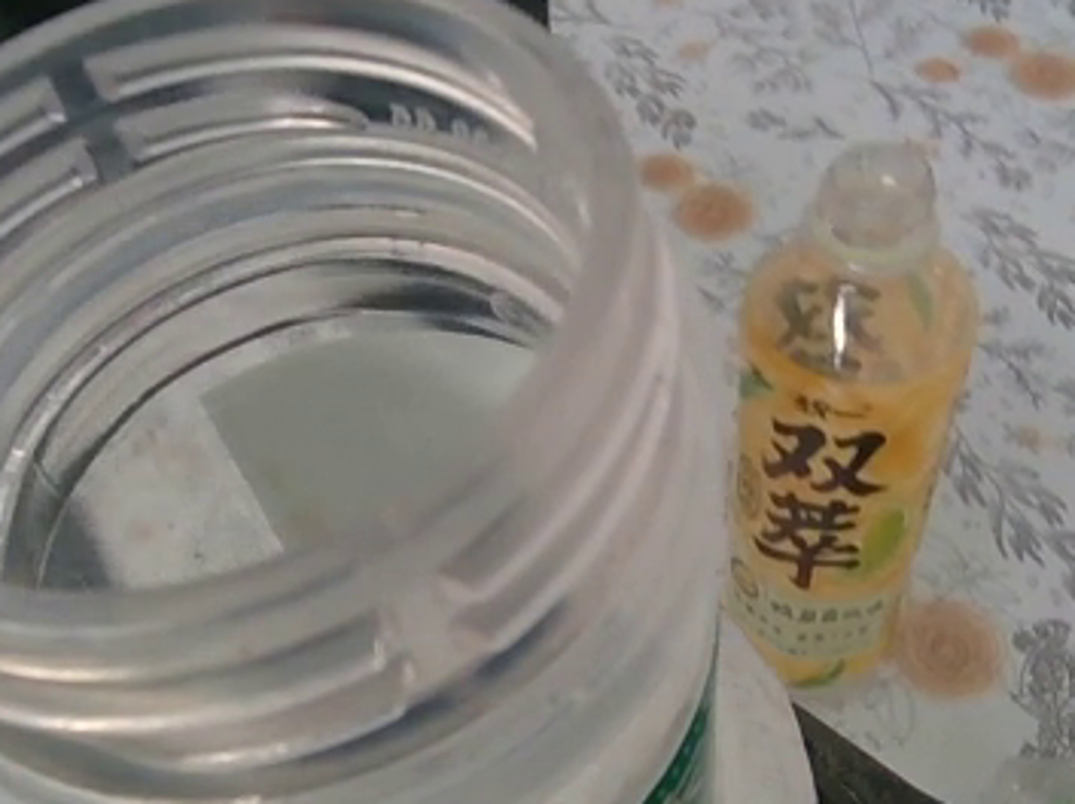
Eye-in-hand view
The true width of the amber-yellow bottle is 2.3 inches.
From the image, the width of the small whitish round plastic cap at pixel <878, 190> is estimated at 1.1 inches.
